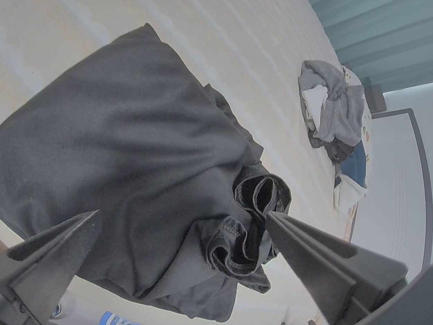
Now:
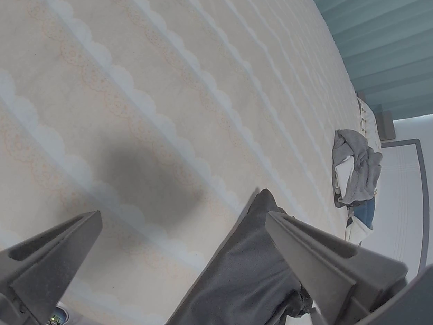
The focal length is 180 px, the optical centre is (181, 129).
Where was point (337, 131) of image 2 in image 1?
[305, 62]
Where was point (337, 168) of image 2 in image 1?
[305, 93]
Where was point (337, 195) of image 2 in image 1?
[312, 130]
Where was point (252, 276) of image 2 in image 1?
[116, 134]
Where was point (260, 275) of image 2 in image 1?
[134, 138]
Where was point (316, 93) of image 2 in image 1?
[266, 11]
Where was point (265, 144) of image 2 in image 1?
[163, 4]
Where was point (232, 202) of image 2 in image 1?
[97, 32]
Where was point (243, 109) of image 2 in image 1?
out of view
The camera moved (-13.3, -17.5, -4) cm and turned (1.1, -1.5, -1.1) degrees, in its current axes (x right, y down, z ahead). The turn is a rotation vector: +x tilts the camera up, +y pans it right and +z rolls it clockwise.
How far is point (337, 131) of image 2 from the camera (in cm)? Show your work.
In image 1: (305, 62)
Lens distortion: too large to triangulate
Depth ≈ 45.0 cm
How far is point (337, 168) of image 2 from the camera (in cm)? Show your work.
In image 1: (305, 93)
Lens distortion: too large to triangulate
Depth ≈ 38.7 cm
